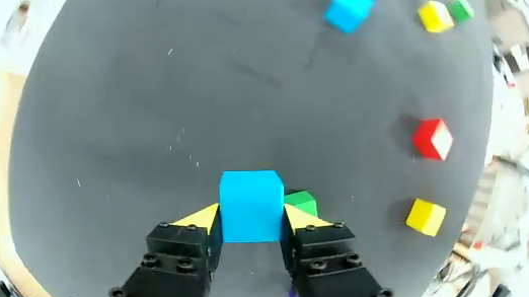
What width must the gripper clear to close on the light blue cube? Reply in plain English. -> For the light blue cube, the width is 0.031 meters.
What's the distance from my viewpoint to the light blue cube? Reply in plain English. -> The camera is separated from the light blue cube by 0.099 meters.
